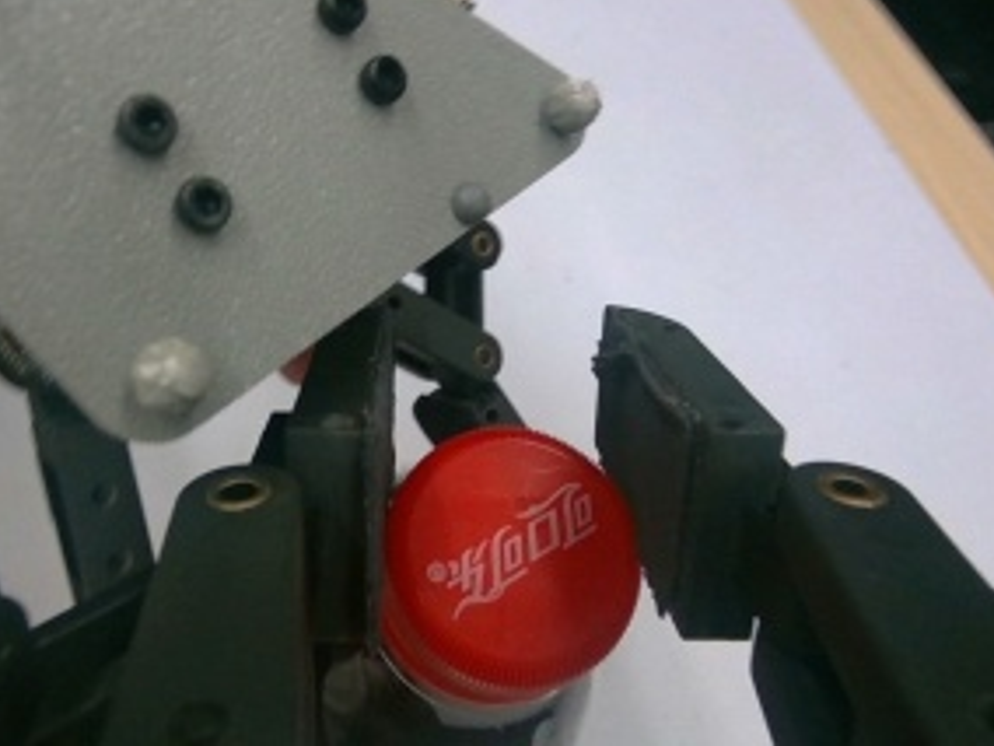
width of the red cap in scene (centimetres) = 3.1
